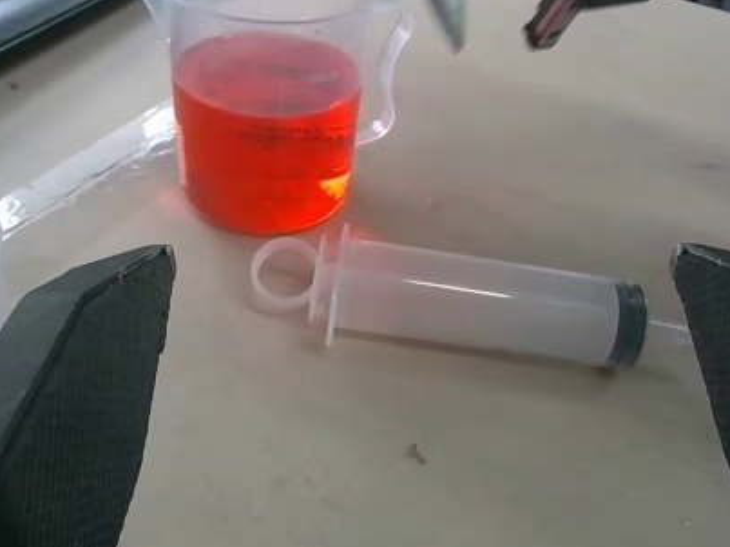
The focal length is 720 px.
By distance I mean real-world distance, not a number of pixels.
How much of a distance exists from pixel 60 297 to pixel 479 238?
0.889ft

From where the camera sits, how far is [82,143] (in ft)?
1.193

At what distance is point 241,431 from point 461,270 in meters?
0.099

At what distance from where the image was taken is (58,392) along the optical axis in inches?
2.61

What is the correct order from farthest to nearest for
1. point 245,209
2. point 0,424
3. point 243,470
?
point 245,209, point 243,470, point 0,424

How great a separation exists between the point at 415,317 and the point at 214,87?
0.120 m

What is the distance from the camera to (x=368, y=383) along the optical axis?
26.1 centimetres

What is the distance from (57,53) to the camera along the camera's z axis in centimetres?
43.5

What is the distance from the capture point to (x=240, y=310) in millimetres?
281

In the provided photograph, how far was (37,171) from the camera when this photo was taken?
0.342 metres

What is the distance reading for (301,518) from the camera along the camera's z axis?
0.219 meters

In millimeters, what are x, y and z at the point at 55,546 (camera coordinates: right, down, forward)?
(-28, 25, 66)

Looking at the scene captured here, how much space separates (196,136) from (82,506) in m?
0.247

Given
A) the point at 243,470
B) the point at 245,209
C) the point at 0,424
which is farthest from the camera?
the point at 245,209

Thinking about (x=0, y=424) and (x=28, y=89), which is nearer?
(x=0, y=424)

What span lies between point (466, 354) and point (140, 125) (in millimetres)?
220

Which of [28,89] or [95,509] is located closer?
[95,509]

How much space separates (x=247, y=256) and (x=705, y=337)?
9.17 inches

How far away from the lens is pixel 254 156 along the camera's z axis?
0.294 m

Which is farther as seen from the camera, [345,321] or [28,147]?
[28,147]

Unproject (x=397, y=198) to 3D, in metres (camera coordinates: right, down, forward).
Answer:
(0.017, -0.037, 0.351)

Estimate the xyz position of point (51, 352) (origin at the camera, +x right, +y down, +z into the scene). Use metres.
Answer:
(-0.029, 0.007, 0.067)

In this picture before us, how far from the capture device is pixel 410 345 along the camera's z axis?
278 millimetres
